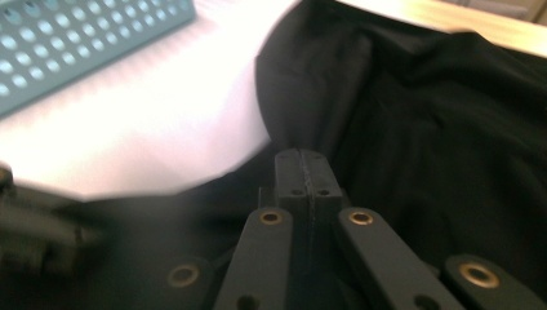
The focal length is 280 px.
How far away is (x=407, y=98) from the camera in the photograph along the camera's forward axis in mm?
219

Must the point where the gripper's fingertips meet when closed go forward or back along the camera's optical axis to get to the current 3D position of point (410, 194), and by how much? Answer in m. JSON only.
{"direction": "forward", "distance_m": 0.056}

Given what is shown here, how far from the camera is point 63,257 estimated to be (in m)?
0.101

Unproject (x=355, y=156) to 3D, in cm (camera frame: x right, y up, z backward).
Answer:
(5.6, -0.2, -19.1)

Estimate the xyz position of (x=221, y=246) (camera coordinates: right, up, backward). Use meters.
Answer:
(-0.029, -0.051, -0.156)

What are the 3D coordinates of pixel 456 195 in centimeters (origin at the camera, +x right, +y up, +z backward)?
(10.9, -2.4, -16.6)

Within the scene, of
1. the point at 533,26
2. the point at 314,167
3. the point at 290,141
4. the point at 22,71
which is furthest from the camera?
the point at 533,26

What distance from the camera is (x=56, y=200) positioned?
0.109m

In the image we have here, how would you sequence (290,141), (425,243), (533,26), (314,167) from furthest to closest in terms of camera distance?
1. (533,26)
2. (290,141)
3. (425,243)
4. (314,167)

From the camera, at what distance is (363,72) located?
0.773 ft

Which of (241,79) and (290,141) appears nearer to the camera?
(290,141)

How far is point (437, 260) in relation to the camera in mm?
142

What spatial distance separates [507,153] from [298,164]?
160 millimetres

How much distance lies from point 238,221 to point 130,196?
0.077 metres

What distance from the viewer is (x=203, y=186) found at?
190 millimetres

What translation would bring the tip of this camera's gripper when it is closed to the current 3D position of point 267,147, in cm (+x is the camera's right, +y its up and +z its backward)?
(-1.3, 1.1, -9.3)

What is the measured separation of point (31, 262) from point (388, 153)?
0.192 meters

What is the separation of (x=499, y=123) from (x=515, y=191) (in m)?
0.055

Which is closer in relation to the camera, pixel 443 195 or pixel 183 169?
pixel 443 195

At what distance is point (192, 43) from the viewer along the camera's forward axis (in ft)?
1.011

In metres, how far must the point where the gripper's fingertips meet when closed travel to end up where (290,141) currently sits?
0.093

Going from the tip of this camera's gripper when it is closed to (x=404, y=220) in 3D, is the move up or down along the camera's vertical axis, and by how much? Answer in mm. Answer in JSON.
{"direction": "down", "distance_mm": 31}

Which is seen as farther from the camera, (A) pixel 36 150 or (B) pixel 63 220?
(A) pixel 36 150

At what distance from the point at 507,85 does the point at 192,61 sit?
272 mm

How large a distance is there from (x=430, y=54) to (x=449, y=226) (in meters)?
0.146

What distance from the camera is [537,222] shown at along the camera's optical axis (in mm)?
152

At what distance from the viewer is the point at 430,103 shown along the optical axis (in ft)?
0.693
